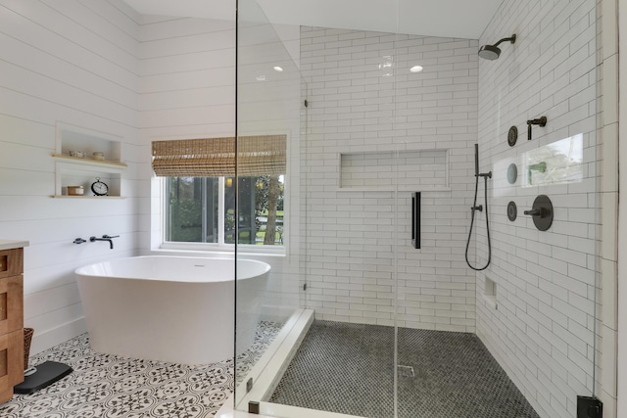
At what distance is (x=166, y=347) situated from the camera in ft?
7.79

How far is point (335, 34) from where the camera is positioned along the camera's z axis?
272cm

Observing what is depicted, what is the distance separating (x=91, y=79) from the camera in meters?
3.00

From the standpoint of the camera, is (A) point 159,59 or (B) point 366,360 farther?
(A) point 159,59

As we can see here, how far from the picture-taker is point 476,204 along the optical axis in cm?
214

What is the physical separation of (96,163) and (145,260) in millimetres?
1150

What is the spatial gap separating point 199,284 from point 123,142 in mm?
2205

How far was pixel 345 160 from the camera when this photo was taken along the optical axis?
2598 mm

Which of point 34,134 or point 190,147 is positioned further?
point 190,147

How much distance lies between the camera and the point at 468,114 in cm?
218

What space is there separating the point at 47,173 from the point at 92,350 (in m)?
1.62

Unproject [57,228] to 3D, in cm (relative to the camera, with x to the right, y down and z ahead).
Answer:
(-237, 18, 270)

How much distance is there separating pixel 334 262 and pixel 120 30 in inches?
140

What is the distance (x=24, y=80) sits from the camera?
242 cm

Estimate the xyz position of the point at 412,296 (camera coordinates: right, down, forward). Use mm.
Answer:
(776, 681, 2275)

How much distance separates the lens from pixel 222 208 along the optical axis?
354 cm

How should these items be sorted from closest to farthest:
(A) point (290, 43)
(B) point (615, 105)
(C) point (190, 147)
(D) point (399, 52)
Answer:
(B) point (615, 105) < (D) point (399, 52) < (A) point (290, 43) < (C) point (190, 147)

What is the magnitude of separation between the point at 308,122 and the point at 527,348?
2.28 metres

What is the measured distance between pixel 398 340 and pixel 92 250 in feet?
10.2

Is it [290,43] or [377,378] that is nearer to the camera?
[377,378]

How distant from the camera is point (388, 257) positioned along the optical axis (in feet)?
7.93

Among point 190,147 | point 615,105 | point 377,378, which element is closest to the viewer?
point 615,105

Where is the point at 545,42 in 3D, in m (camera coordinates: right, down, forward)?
(1.26, -0.90, 1.58)
